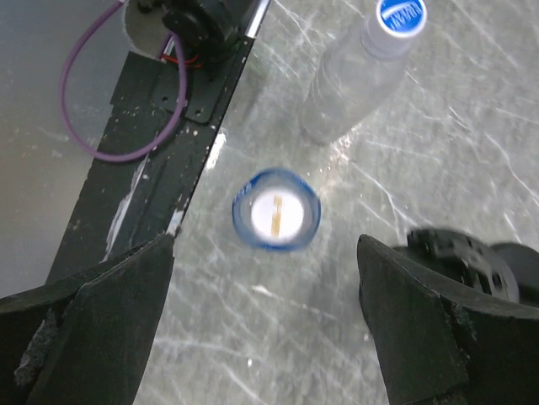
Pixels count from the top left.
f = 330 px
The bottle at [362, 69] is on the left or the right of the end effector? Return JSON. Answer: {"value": "right"}
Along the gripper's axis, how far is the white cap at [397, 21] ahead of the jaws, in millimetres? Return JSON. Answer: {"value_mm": 113}
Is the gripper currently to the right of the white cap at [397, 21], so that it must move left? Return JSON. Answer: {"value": false}
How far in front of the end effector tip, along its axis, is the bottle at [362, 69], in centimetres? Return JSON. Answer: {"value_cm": 13.0}
